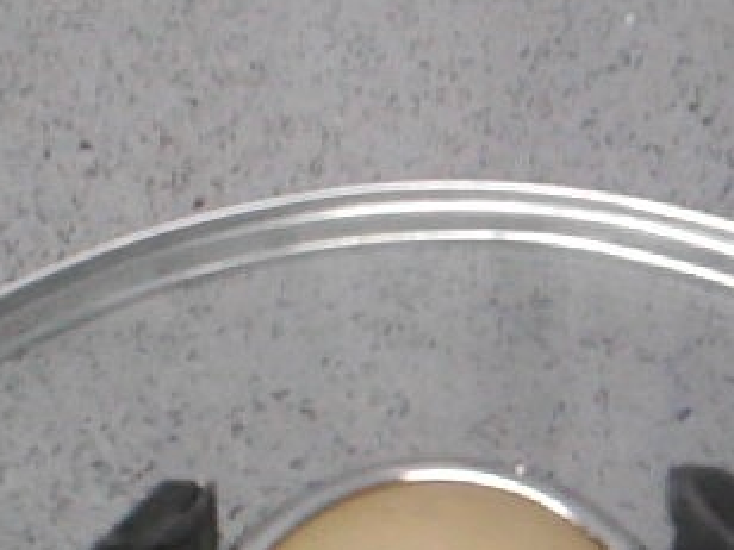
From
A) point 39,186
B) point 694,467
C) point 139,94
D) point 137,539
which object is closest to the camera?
point 137,539

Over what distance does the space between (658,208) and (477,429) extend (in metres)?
0.066

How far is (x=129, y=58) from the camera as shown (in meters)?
0.279

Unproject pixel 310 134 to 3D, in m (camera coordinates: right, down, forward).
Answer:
(-0.012, -0.030, 0.255)

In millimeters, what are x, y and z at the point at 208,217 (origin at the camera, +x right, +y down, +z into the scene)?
(-31, -11, 236)

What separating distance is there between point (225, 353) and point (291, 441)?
0.024 metres

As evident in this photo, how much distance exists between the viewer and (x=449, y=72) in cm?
26.8

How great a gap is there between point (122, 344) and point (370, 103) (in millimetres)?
82

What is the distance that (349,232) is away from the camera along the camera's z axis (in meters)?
0.232

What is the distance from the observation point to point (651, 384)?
0.658 ft

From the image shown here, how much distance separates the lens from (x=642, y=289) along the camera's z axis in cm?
21.6

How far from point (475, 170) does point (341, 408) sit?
67 mm

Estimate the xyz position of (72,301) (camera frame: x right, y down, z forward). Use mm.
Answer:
(-55, 5, 223)

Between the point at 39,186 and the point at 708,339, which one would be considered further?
the point at 39,186

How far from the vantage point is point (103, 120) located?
26.3cm

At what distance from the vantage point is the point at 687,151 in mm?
243

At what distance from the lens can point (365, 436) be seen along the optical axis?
0.645 feet

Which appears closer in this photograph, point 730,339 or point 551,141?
point 730,339

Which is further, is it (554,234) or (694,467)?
(554,234)

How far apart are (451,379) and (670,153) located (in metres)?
0.077

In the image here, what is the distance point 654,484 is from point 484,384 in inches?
1.34

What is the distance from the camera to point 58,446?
199 millimetres

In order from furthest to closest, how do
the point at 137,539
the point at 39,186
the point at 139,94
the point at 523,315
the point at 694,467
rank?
the point at 139,94, the point at 39,186, the point at 523,315, the point at 694,467, the point at 137,539
